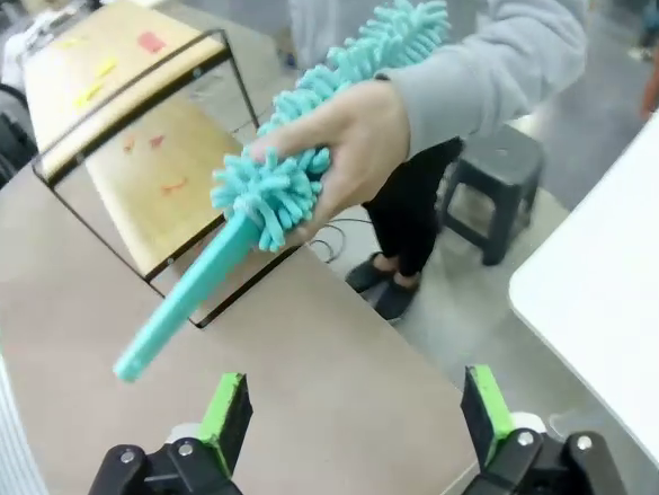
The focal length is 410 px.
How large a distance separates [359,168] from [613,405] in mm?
421

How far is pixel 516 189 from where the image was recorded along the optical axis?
3.974ft

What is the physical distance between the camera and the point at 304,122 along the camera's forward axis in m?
0.28

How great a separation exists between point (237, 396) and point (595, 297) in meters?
0.51

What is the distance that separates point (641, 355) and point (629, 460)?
2.688 feet

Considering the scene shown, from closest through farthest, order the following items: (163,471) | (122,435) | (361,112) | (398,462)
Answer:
1. (163,471)
2. (361,112)
3. (398,462)
4. (122,435)

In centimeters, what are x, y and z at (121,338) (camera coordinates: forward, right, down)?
(62.9, -35.5, 15.4)

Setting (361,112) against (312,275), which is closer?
(361,112)

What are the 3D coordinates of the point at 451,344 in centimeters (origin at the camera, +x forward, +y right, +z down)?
(132.9, 41.4, 32.7)

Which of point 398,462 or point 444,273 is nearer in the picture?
point 398,462

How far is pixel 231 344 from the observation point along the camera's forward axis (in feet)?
1.89

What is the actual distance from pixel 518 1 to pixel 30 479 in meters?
1.16

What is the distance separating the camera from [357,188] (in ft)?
1.00

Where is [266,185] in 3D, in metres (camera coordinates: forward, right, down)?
(0.283, -0.044, -0.043)

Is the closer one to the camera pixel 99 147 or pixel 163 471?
pixel 163 471

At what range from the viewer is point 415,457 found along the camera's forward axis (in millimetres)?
440

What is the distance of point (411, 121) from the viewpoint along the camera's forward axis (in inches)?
11.85

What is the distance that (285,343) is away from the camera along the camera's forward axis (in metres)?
0.56

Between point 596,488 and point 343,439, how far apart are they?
0.45 meters

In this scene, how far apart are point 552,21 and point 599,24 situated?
2521 millimetres

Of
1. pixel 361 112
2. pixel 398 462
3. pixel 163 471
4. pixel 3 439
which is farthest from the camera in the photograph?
pixel 3 439

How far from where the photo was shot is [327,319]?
22.05 inches

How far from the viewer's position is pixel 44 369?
638mm
